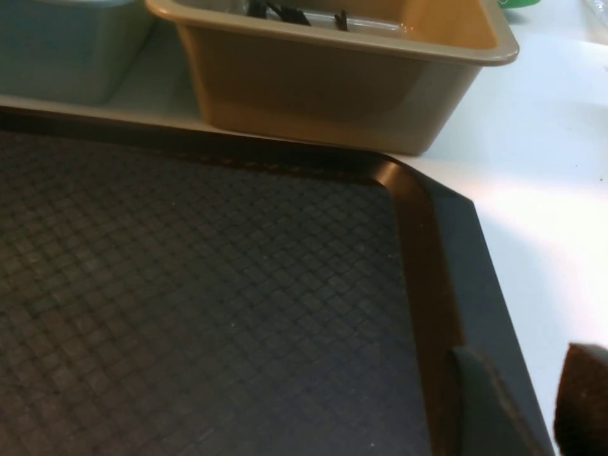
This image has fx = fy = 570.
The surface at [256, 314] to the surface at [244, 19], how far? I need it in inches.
About 6.8 in, straight-line.
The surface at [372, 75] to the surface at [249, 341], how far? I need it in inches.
About 7.4 in, straight-line.
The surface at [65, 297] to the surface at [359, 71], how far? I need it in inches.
About 8.4 in, straight-line.
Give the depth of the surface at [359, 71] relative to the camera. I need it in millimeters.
Somewhere near 360 mm.
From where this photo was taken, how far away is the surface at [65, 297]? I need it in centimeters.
Approximately 28.1 cm.
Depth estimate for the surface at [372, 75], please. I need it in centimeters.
Its depth is about 36.2 cm.
